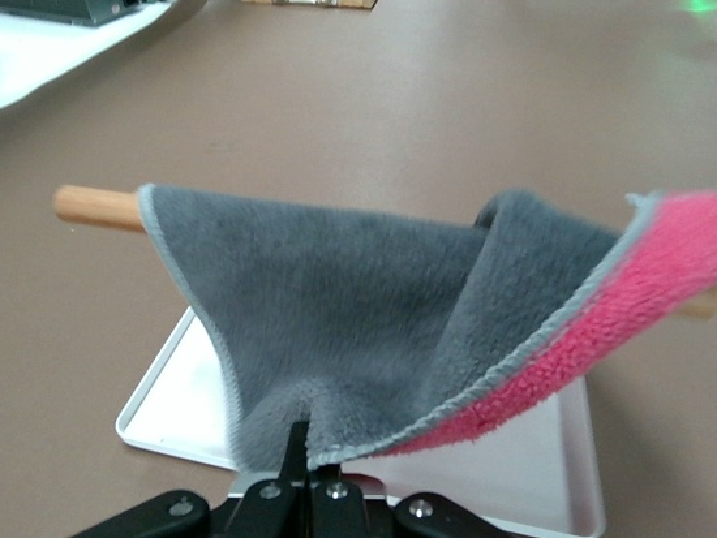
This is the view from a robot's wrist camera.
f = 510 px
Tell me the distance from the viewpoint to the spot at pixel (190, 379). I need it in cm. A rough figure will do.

Its depth is about 29 centimetres.

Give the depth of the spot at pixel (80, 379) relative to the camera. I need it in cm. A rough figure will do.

I'd say 29 centimetres.

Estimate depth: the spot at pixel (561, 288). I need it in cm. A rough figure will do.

14 centimetres.

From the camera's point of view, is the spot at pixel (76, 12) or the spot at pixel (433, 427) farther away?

It's the spot at pixel (76, 12).

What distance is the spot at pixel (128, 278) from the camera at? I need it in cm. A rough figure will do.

35 centimetres or so.

